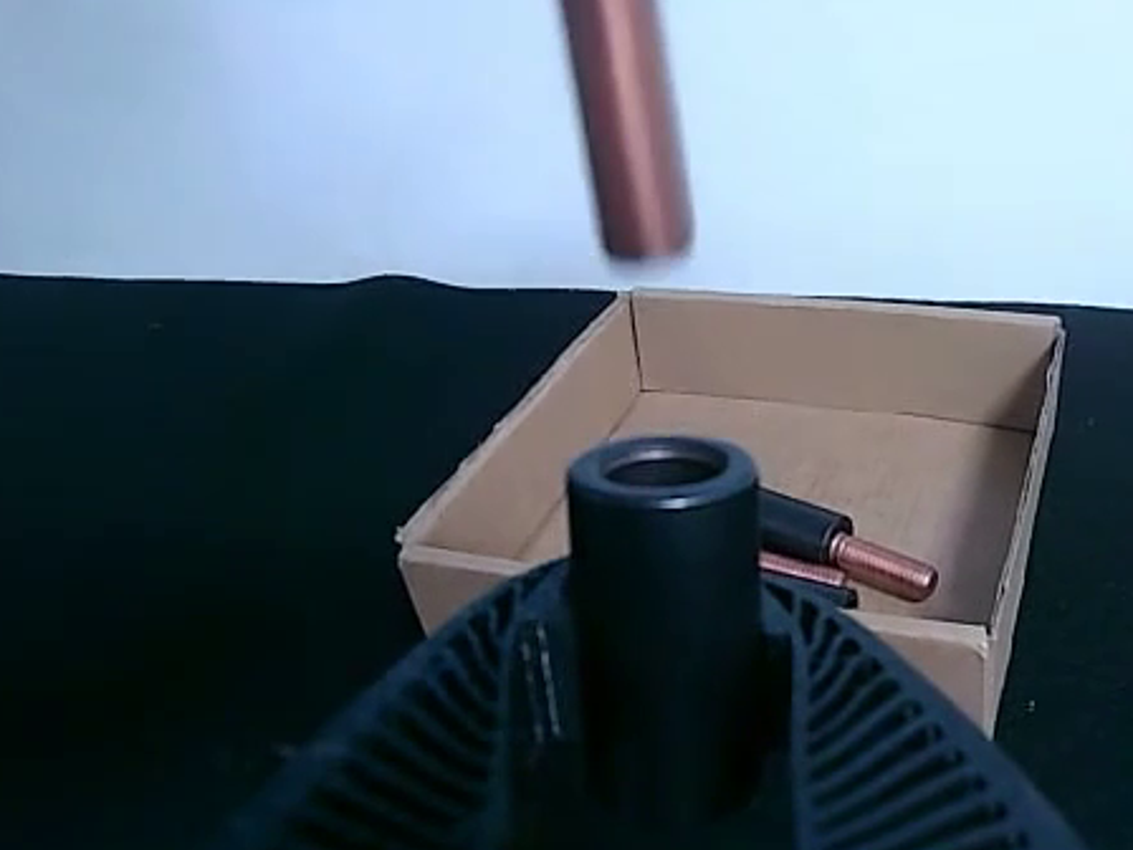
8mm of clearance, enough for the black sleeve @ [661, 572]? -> no
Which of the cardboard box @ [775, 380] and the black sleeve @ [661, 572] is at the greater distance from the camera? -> cardboard box
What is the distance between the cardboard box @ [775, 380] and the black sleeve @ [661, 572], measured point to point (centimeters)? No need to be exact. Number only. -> 30
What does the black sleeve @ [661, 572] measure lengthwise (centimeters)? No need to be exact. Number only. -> 4
